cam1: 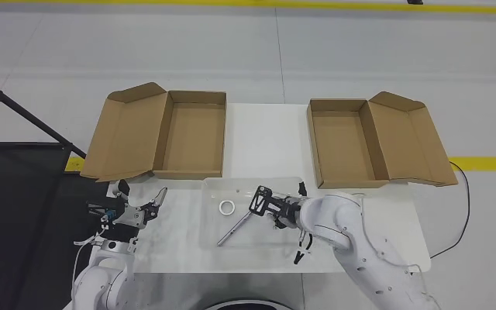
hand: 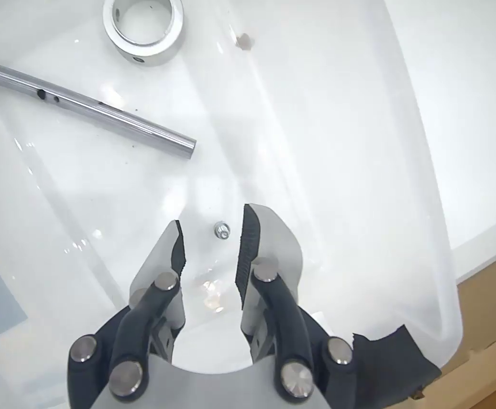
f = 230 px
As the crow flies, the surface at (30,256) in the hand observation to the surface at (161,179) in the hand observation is 4 inches.
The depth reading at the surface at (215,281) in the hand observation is 7 inches.
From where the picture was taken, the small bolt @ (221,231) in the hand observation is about 7 inches away.
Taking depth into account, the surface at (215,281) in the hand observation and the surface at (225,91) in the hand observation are 6 inches apart.
